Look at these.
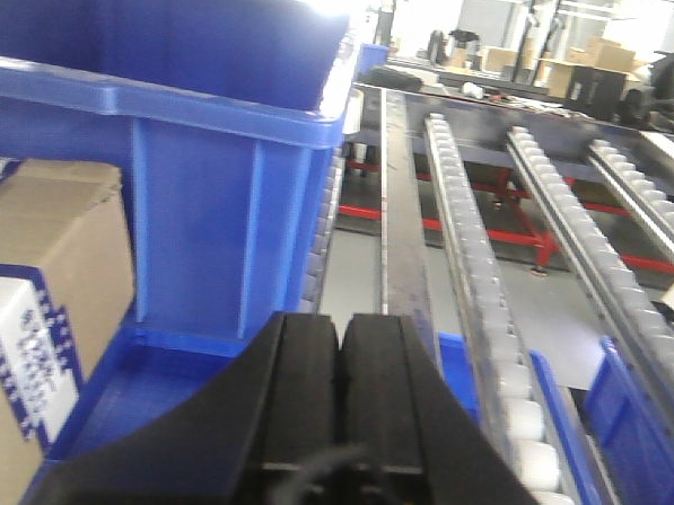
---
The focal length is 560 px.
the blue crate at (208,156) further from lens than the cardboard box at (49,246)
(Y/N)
Y
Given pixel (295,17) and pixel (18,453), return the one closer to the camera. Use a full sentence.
From the camera's viewpoint, the closer of pixel (295,17) and pixel (18,453) is pixel (18,453).
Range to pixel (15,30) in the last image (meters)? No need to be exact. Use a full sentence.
Measured from the camera, pixel (15,30) in the last image is 0.60 metres away.
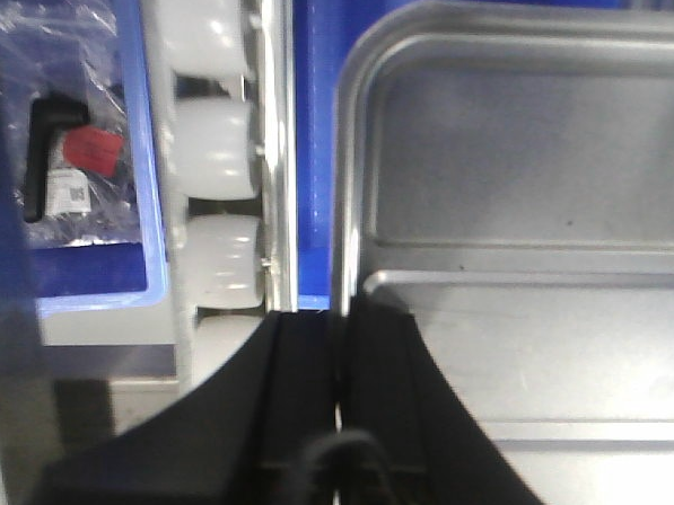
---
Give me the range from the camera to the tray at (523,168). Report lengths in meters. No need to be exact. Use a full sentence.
Along the camera's viewing axis, the tray at (523,168) is 0.12 metres out.
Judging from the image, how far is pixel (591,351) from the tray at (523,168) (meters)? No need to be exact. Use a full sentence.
The Euclidean distance from pixel (591,351) to the tray at (523,168) measures 0.05 metres.
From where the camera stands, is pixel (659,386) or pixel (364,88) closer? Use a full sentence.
Of pixel (364,88) and pixel (659,386), the one nearer the lens is pixel (364,88).
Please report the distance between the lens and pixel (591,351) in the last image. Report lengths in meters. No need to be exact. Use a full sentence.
Seen from the camera, pixel (591,351) in the last image lies at a depth of 0.14 metres.
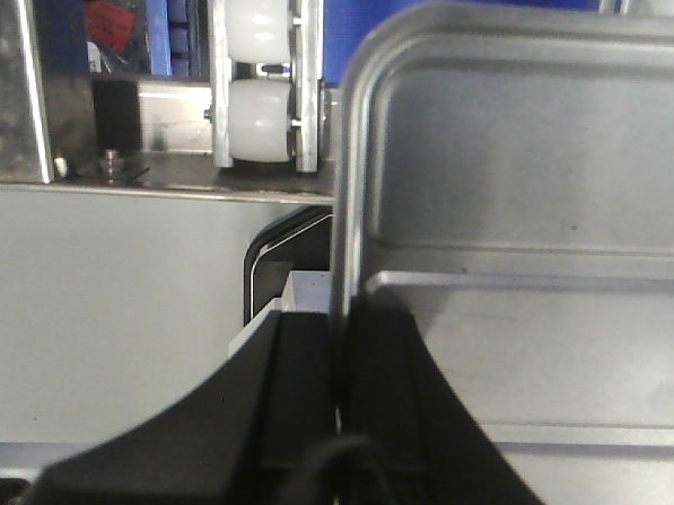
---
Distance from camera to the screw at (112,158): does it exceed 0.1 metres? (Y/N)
Y
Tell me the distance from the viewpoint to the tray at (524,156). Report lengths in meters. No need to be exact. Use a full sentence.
The distance between the lens and the tray at (524,156) is 0.12 metres.
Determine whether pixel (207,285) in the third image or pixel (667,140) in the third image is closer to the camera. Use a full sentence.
Looking at pixel (207,285) in the third image and pixel (667,140) in the third image, what sits nearer the lens is pixel (667,140) in the third image.
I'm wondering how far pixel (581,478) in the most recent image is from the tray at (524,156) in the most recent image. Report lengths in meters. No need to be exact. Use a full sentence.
distance from the tray at (524,156) in the most recent image to pixel (581,478) in the most recent image is roughly 0.09 metres
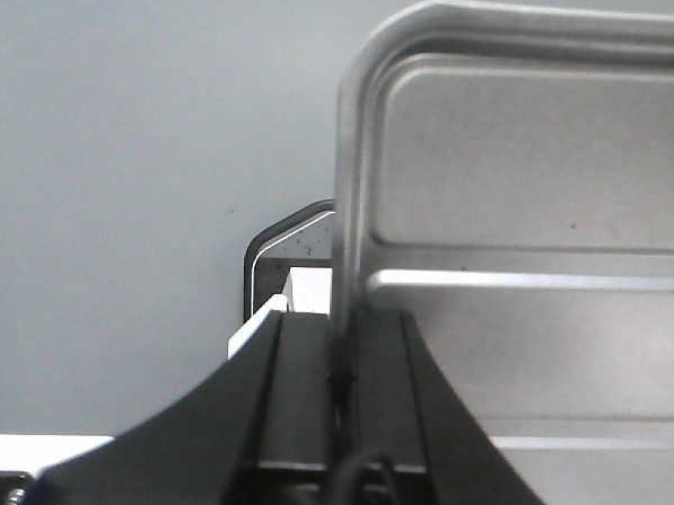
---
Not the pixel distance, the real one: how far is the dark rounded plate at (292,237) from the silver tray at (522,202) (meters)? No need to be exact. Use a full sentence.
The real-world distance between the dark rounded plate at (292,237) and the silver tray at (522,202) is approximately 0.90 metres.
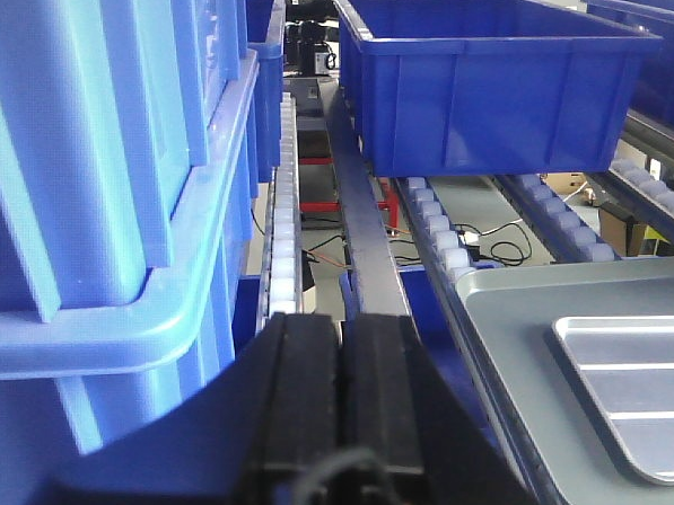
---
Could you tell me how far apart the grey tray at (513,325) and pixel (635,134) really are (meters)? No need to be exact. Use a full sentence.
Going straight from the grey tray at (513,325) to pixel (635,134) covers 0.55 metres.
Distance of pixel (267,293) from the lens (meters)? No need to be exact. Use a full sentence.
Relative to the camera, pixel (267,293) sits at a depth of 0.51 metres.
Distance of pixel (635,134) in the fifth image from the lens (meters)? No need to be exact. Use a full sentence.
The depth of pixel (635,134) in the fifth image is 0.84 metres.
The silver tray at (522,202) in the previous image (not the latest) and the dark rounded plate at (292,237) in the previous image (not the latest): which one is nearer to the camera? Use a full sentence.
The nearer to the camera, of the silver tray at (522,202) in the previous image (not the latest) and the dark rounded plate at (292,237) in the previous image (not the latest), is the silver tray.
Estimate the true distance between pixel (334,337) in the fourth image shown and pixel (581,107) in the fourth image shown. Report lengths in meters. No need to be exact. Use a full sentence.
The actual distance between pixel (334,337) in the fourth image shown and pixel (581,107) in the fourth image shown is close to 0.07 metres.
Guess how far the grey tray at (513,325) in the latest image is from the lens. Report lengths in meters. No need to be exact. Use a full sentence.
Along the camera's viewing axis, the grey tray at (513,325) in the latest image is 0.45 metres out.
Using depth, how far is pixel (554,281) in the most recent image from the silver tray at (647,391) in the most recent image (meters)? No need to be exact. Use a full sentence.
The actual distance between pixel (554,281) in the most recent image and the silver tray at (647,391) in the most recent image is close to 0.13 metres.
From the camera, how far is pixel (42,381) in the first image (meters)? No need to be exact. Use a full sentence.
The z-distance from the camera to pixel (42,381) in the first image is 0.26 metres.
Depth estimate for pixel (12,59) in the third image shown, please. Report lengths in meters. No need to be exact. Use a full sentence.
Looking through the camera, pixel (12,59) in the third image shown is about 0.19 metres away.
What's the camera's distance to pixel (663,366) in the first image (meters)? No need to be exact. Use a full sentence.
Pixel (663,366) in the first image lies at roughly 0.48 metres from the camera.
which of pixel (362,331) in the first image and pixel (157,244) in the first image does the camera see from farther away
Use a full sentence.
In terms of distance to the camera, between pixel (362,331) in the first image and pixel (157,244) in the first image the larger belongs to pixel (157,244) in the first image.
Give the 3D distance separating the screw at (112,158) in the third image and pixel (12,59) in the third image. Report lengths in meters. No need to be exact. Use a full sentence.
Between the screw at (112,158) in the third image and pixel (12,59) in the third image, the distance is 0.05 metres.
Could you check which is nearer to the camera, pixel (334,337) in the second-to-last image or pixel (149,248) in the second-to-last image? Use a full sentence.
Weighing pixel (334,337) in the second-to-last image against pixel (149,248) in the second-to-last image for camera distance, the nearer is pixel (334,337) in the second-to-last image.
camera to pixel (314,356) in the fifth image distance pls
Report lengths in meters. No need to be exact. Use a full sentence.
Looking through the camera, pixel (314,356) in the fifth image is about 0.10 metres away.
